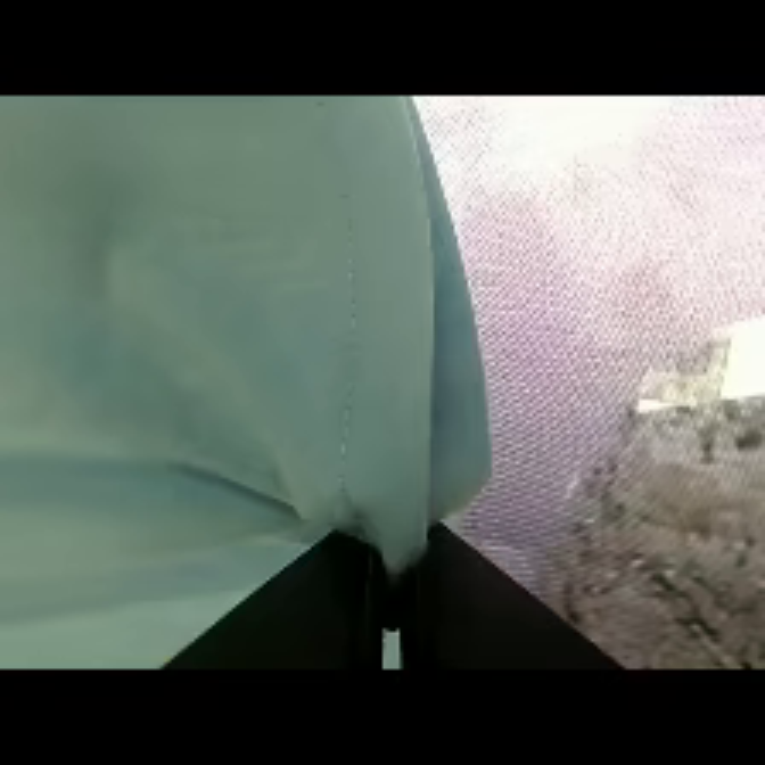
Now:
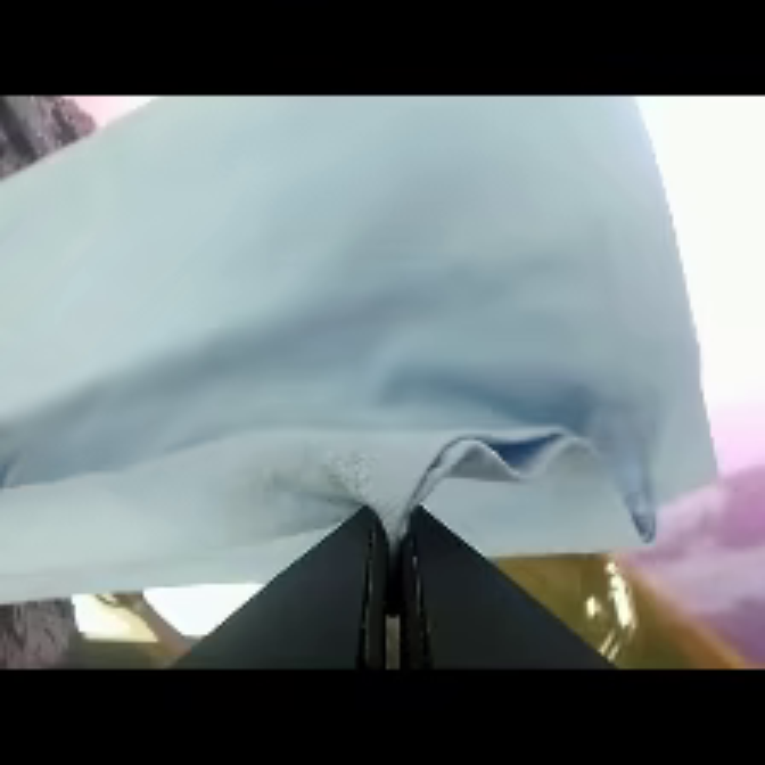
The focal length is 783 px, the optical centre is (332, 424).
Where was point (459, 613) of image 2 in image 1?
on the gripper
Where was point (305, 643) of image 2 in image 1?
on the gripper
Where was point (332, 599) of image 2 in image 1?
on the gripper
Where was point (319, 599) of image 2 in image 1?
on the gripper
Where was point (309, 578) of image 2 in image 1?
on the gripper
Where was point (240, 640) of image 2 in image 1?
on the gripper
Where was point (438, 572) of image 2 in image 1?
on the gripper
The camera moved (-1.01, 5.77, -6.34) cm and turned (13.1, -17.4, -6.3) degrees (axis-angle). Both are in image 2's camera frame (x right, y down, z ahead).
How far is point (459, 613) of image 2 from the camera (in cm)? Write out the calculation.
Same point in image 1: it moves with the camera, so can't triangulate
Depth by eye ≈ 12.0 cm
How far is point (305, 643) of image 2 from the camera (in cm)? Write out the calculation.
Same point in image 1: it moves with the camera, so can't triangulate
Depth by eye ≈ 10.8 cm
